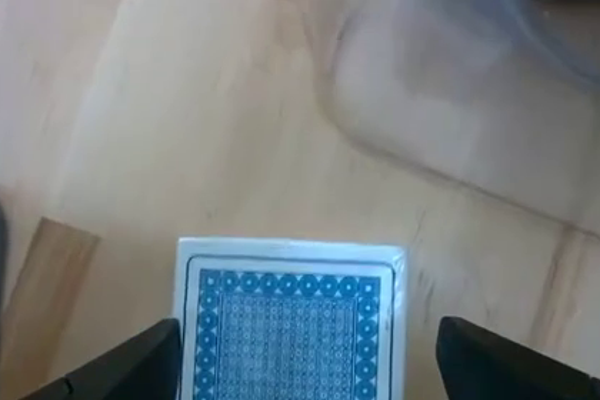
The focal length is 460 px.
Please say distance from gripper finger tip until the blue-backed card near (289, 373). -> Around 0.7 in to the blue-backed card near (289, 373).
